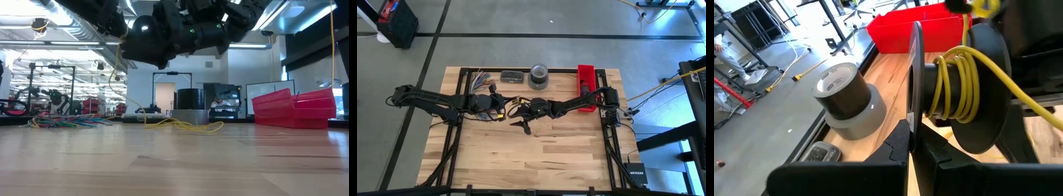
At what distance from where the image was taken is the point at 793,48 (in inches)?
141.97

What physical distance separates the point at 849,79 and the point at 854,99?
0.134 ft

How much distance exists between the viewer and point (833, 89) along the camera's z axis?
1.102ft

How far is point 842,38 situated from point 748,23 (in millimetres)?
1994

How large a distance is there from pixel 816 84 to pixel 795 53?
3.583m

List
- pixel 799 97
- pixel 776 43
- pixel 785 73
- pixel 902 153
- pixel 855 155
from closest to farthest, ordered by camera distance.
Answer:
pixel 902 153 → pixel 855 155 → pixel 799 97 → pixel 785 73 → pixel 776 43

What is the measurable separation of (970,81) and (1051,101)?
84 mm

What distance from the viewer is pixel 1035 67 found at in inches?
4.74

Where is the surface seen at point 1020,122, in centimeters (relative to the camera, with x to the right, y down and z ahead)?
(8.9, 1.6, 12.0)

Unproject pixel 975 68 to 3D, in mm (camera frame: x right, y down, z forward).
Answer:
(46, -17, 95)

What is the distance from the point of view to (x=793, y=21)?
375.7cm

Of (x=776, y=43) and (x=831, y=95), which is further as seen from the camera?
(x=776, y=43)

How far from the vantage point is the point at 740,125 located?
2.225 metres

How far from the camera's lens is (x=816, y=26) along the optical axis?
379.3 cm

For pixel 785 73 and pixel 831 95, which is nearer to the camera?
pixel 831 95

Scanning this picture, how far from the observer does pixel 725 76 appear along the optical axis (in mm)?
2607

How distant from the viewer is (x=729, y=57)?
2735 millimetres

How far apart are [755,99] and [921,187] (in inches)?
126.36

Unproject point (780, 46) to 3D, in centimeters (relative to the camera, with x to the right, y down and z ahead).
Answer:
(-246.8, -120.4, 395.1)

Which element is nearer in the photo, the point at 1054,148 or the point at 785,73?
the point at 1054,148

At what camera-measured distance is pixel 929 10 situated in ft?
1.714

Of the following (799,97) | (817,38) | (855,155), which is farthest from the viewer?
(817,38)

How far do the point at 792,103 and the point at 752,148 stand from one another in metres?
0.624
